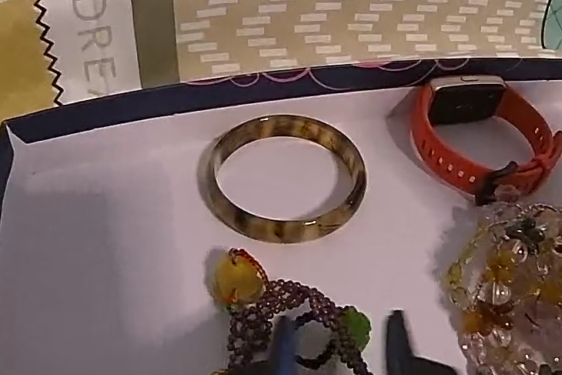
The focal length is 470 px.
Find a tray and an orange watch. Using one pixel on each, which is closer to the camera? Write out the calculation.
Tray: pixel (93, 332), depth ≈ 13.5 cm
Orange watch: pixel (448, 98), depth ≈ 20.6 cm
Compare the depths: 13.5 < 20.6
Closer to the camera: tray
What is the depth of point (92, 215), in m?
0.162
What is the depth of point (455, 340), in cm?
15.1
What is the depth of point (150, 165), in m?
0.178
